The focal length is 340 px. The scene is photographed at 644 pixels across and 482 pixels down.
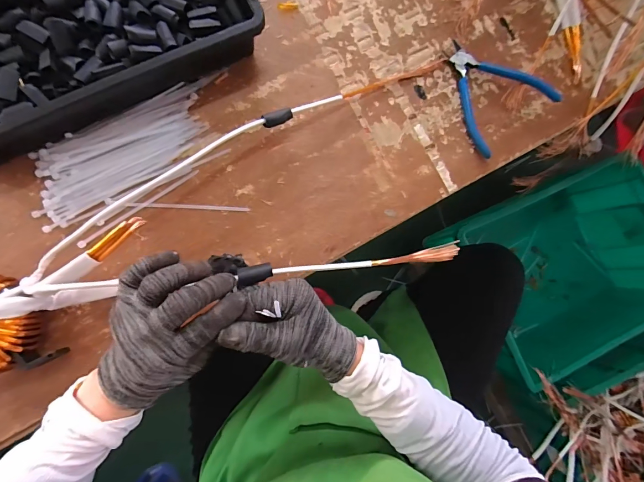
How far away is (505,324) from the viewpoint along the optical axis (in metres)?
0.569

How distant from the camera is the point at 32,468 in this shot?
26.6cm

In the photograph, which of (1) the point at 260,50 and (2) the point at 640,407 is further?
(2) the point at 640,407

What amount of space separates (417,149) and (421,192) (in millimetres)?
53

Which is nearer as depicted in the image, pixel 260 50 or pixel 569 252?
pixel 260 50

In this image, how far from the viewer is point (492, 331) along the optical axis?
0.579 m

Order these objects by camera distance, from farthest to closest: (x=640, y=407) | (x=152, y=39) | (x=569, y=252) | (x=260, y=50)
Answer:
1. (x=569, y=252)
2. (x=640, y=407)
3. (x=260, y=50)
4. (x=152, y=39)

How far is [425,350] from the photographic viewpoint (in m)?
0.537

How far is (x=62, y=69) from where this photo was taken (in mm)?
343

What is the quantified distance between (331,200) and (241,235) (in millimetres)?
112

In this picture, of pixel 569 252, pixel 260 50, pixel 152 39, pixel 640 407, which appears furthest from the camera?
pixel 569 252

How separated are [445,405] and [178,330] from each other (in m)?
0.263

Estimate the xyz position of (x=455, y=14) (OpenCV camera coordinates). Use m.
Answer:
(0.173, -0.293, 0.439)

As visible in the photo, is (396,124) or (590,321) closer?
(396,124)

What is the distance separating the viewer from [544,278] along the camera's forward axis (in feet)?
3.620

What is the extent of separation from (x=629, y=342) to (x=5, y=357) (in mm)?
1203

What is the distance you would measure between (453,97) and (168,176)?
0.362 metres

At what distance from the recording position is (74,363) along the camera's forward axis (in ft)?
1.150

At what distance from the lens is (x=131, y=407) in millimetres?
291

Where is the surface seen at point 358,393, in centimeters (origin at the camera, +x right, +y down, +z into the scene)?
(3.4, 14.2, 31.8)

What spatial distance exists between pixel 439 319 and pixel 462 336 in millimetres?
54

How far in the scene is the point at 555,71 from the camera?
17.67 inches

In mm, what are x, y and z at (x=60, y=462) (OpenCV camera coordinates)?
(-207, 176, 269)
